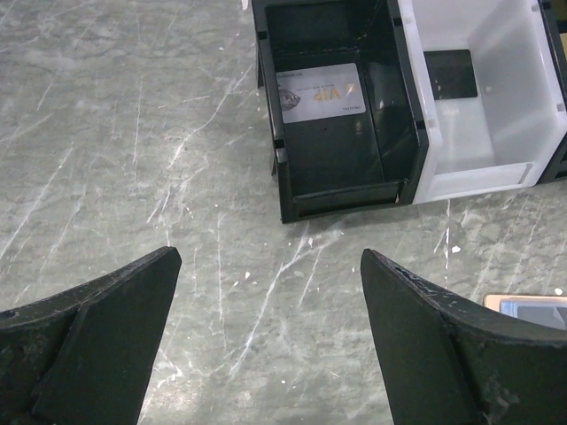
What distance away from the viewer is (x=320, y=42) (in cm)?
33.1

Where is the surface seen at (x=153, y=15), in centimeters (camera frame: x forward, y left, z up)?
(35.0, 13.2, 20.4)

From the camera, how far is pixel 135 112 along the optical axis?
0.337 meters

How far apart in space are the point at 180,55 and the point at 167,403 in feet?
1.087

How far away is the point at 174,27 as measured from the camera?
350 millimetres

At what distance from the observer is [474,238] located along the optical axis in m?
0.343

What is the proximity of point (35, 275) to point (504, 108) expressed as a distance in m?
0.467

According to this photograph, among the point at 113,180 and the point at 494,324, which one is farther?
the point at 113,180

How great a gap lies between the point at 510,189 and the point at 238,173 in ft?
0.909

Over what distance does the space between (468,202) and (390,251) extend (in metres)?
0.096

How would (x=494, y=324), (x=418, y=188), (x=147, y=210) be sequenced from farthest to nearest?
(x=147, y=210) > (x=418, y=188) > (x=494, y=324)

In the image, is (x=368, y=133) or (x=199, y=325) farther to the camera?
(x=368, y=133)

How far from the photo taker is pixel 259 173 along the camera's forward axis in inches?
13.26

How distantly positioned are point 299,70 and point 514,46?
197mm

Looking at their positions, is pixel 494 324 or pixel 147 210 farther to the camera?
pixel 147 210

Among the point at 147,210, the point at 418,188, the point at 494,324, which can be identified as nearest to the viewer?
the point at 494,324

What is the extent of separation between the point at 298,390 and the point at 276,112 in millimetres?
243

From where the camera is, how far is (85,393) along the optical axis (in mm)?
86

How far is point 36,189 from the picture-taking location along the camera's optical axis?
0.322 m

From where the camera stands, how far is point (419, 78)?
0.273m

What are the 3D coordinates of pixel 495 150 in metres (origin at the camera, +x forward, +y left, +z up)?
(0.350, -0.217, 0.066)

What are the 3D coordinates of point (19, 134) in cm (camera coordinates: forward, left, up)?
(32.7, 25.2, 7.7)

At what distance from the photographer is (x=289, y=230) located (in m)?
0.332
